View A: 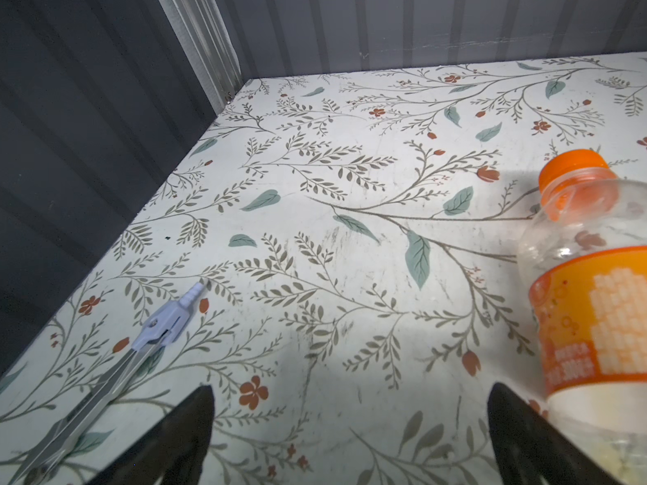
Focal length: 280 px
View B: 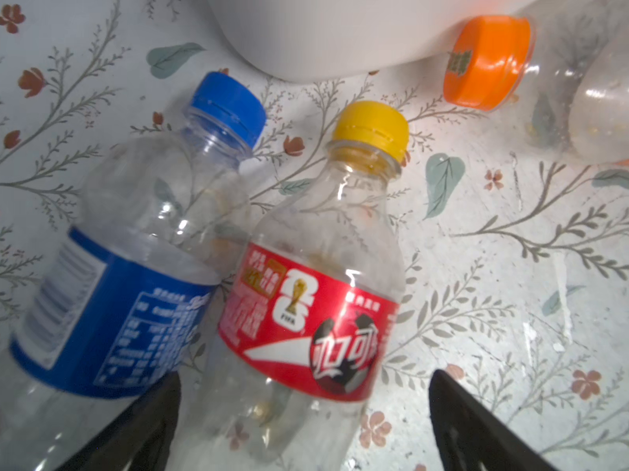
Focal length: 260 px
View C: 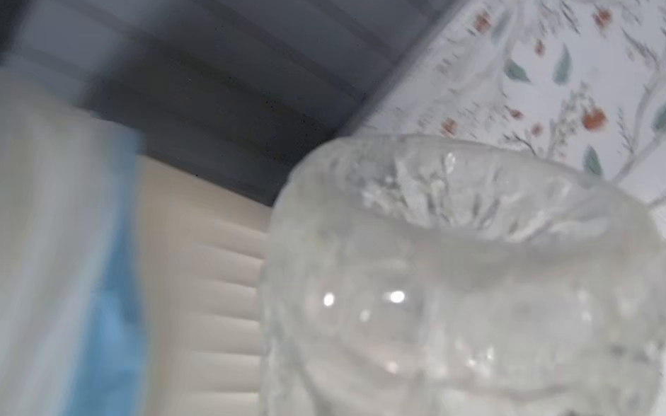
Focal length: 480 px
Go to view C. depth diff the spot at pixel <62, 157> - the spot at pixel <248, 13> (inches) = -8.4
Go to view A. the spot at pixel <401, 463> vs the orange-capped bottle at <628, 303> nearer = orange-capped bottle at <628, 303>
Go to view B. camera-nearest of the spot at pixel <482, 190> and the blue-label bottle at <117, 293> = blue-label bottle at <117, 293>
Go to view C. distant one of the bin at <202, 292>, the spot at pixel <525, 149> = spot at pixel <525, 149>
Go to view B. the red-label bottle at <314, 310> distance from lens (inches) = 3.0
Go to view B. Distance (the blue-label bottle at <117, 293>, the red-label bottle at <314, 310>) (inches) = 2.4
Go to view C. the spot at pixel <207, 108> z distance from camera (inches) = 19.5
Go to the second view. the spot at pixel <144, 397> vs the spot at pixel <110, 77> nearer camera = spot at pixel <144, 397>
